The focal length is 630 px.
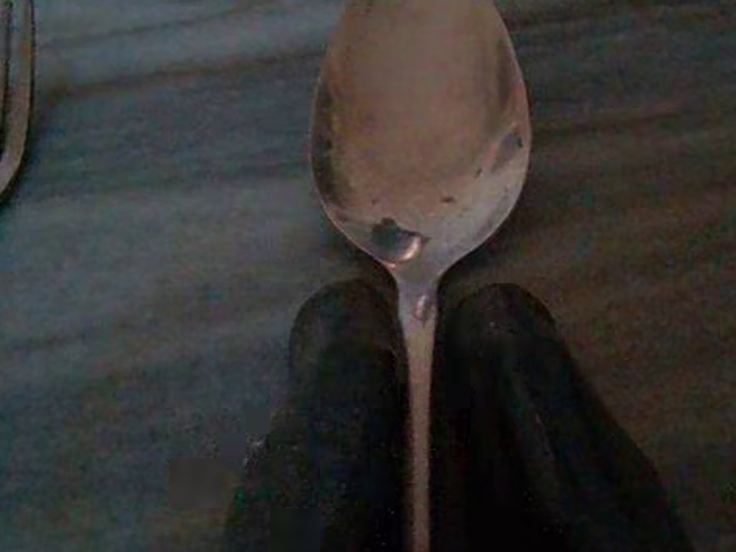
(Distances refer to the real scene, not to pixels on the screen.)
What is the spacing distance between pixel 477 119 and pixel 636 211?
0.109 feet

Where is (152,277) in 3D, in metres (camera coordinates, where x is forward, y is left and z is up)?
(0.110, 0.038, 0.000)

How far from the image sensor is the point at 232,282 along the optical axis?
0.108 metres

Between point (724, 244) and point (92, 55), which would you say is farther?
point (92, 55)

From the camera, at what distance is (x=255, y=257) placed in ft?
0.361

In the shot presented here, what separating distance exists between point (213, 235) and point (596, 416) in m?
0.073

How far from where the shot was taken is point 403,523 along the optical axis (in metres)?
0.081

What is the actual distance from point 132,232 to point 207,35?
0.061 meters

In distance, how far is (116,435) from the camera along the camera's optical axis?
9.3 centimetres

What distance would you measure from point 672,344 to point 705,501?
2.3 cm

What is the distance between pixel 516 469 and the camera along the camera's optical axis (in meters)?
0.065

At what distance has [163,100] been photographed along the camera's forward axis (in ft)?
0.452

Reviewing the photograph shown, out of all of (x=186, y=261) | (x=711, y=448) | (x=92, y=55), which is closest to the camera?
(x=711, y=448)

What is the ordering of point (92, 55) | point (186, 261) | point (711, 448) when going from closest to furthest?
point (711, 448)
point (186, 261)
point (92, 55)

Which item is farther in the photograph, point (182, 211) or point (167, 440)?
point (182, 211)

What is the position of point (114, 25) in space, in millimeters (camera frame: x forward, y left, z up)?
(158, 64, 63)

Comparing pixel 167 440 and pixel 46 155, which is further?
pixel 46 155

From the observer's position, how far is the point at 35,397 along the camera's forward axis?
3.86 inches

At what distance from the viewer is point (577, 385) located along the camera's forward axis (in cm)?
7.4

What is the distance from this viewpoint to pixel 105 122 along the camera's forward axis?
0.136 m

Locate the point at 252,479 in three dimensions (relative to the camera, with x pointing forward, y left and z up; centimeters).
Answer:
(6.7, 1.2, -2.2)
